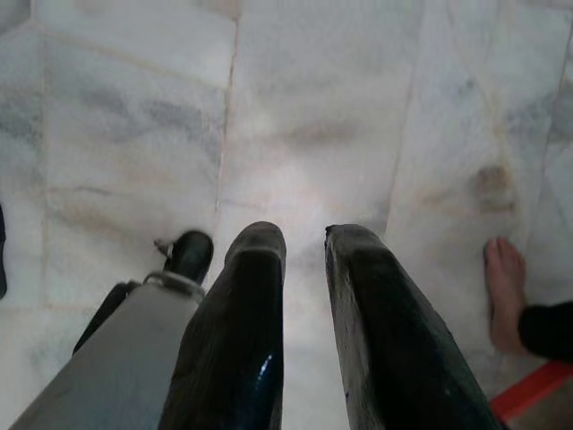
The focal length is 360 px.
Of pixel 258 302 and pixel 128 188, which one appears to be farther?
pixel 128 188

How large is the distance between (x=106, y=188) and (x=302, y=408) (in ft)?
1.780

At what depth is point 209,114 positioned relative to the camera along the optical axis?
0.615 metres

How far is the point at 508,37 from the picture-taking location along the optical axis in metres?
0.669

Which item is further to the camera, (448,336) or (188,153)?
(188,153)

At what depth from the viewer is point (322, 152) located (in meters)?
0.647

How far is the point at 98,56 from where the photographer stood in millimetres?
580

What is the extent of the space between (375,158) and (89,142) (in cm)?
49.5

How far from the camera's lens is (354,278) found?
0.069 meters

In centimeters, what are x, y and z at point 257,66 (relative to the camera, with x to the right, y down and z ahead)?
(-4.7, -24.8, 61.6)

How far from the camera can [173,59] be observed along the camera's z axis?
1.954 ft

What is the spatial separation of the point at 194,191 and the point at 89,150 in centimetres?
18.4

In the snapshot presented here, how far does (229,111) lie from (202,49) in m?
0.109

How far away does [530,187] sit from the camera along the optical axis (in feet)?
2.350

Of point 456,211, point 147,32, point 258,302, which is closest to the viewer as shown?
point 258,302

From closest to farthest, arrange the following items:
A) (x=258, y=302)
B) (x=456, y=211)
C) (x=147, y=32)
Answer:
(x=258, y=302)
(x=147, y=32)
(x=456, y=211)

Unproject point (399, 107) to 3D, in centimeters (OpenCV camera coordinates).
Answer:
(21.1, -19.1, 65.6)

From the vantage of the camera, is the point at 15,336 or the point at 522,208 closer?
the point at 15,336

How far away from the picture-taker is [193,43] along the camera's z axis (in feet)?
1.957

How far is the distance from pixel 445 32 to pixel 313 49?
0.251 metres

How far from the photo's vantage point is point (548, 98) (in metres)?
0.699

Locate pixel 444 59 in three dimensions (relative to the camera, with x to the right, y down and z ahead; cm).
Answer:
(29.7, -28.2, 66.4)

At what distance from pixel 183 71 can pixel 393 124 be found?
1.249 ft
